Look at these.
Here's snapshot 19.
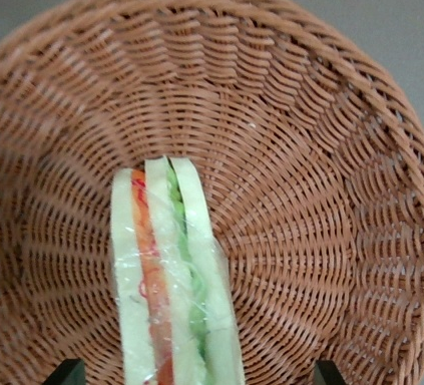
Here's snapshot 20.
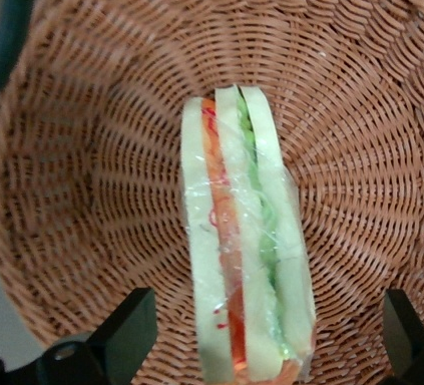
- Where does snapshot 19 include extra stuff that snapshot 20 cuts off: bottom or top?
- top
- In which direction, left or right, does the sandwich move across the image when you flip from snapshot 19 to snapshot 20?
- right
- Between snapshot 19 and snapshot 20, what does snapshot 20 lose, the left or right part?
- right
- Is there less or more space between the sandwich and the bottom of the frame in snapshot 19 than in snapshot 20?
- less
